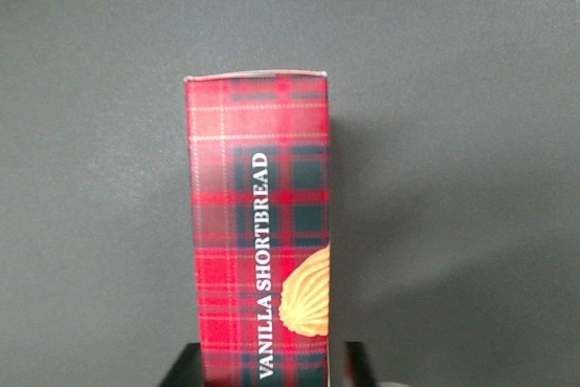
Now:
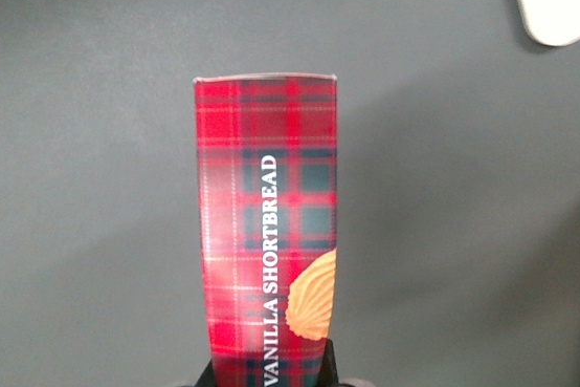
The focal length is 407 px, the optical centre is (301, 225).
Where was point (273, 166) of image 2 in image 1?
moved
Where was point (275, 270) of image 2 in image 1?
moved
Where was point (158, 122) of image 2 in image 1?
[169, 170]
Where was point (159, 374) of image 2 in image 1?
out of view
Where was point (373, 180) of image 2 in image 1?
[574, 313]
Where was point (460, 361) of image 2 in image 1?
out of view
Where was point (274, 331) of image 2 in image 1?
moved
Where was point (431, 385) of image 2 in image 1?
out of view
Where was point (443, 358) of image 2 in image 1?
out of view
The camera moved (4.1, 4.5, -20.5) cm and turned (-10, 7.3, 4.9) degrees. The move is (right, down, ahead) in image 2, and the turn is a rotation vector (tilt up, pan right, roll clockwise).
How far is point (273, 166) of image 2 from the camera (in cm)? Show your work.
Same point in image 1: it moved, so can't triangulate
Depth by eye: about 11.5 cm
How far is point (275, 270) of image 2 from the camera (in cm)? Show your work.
Same point in image 1: it moved, so can't triangulate
Depth by eye: about 11.9 cm
